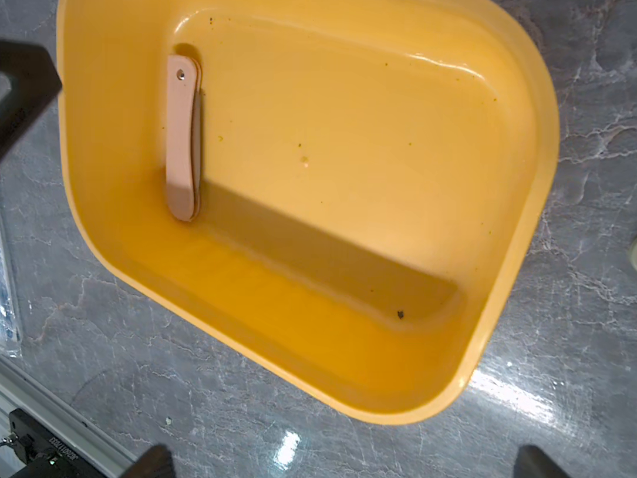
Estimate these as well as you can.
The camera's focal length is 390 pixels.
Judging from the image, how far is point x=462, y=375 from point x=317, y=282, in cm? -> 11.6 cm
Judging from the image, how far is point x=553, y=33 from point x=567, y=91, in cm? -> 2.3 cm
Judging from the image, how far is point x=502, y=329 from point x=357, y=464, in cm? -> 14.1 cm
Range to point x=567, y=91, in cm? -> 16.5 cm
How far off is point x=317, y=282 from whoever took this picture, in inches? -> 9.8 in
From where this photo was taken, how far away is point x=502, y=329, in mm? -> 203 mm
